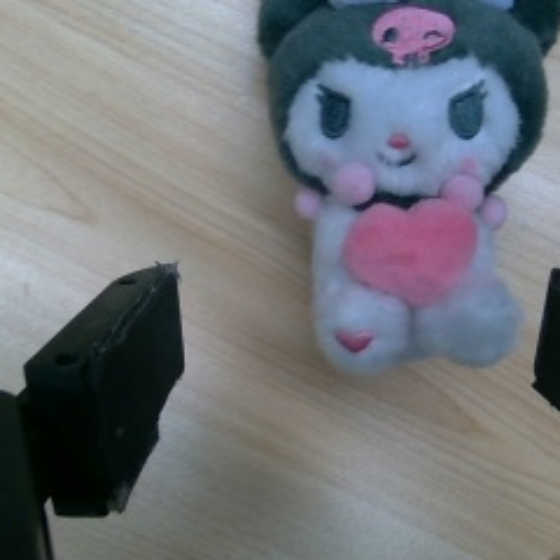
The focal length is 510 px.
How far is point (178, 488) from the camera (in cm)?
16.3
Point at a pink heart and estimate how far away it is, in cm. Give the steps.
Pixel: (411, 248)
Opposite edges: (357, 220), (466, 268)
Size in pixels = sqrt((466 - 357)^2 + (268 - 220)^2) = 119 px
Physical size: about 2.7 cm
Depth = focal length * physical size / size in pixels = 510 * 2.7 / 119 = 11.6 cm
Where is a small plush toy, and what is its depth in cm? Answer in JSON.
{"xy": [407, 82], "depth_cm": 11.6}
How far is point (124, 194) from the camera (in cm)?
15.8
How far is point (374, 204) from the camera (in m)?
0.12
